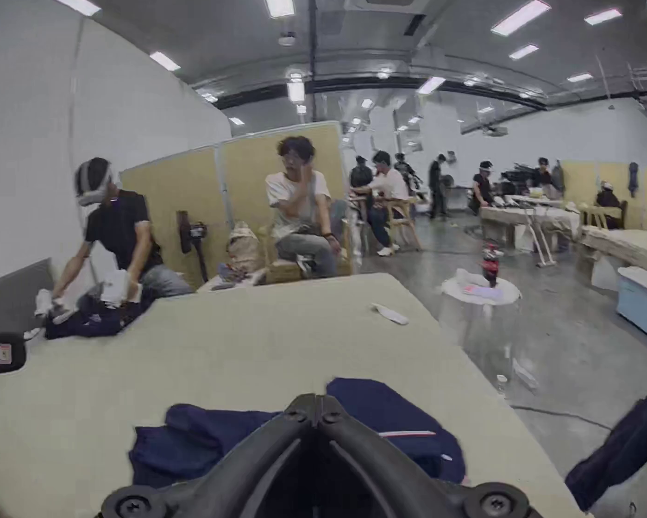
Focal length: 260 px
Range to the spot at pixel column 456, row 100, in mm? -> 6584 mm
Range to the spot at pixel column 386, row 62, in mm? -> 5886 mm
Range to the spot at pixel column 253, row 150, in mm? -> 1988 mm
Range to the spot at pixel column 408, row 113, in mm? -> 6778 mm
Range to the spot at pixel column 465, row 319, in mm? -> 872 mm
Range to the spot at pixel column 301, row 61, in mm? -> 5756 mm
